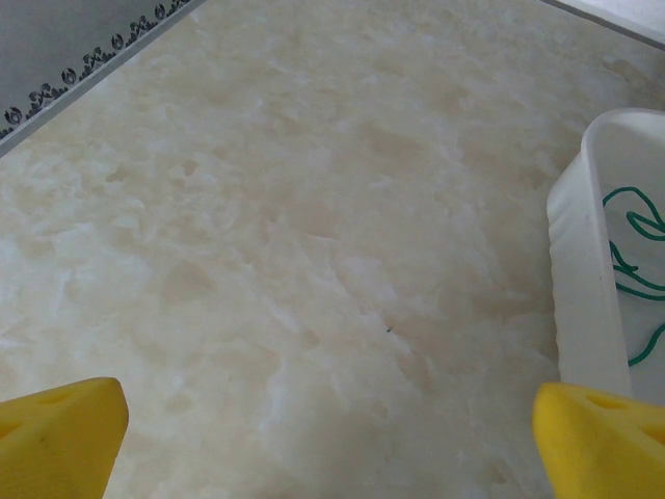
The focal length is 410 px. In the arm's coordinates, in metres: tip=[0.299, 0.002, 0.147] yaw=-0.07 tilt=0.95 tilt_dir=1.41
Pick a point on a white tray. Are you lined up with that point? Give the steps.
White tray: pixel (604, 322)
Spot straight below the gripper: (293, 440)
Error right in the picture ≈ 0.141 m
Error up in the picture ≈ 0.049 m
Picture right, in the arm's axes = (cos(yaw), sin(yaw)) = (cos(-0.07), sin(-0.07)) = (0.998, -0.070)
Picture up, in the arm's axes = (-sin(yaw), cos(yaw)) = (0.070, 0.998)
Move = error right · picture right + error up · picture up = 0.141 · (0.998, -0.070) + 0.049 · (0.070, 0.998) = (0.144, 0.039) m
New position = tip + move = (0.299, 0.002) + (0.144, 0.039) = (0.443, 0.041) m
Distance to move = √(0.144² + 0.039²) = 0.149 m
Lined up (within 0.02 m)? 0.149 ≥ 0.02, so no
